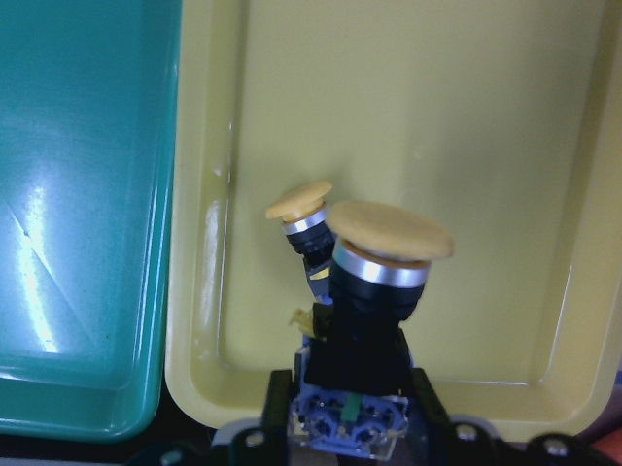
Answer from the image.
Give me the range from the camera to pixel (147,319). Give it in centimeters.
I'd say 25.3 cm.
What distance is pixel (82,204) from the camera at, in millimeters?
About 256 mm from the camera.
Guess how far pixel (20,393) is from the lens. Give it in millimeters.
Pixel (20,393) sits about 265 mm away.
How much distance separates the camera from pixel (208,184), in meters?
Approximately 0.237 m.
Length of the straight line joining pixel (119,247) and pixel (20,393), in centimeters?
Best guess: 10.6 cm.
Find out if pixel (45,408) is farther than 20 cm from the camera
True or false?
True
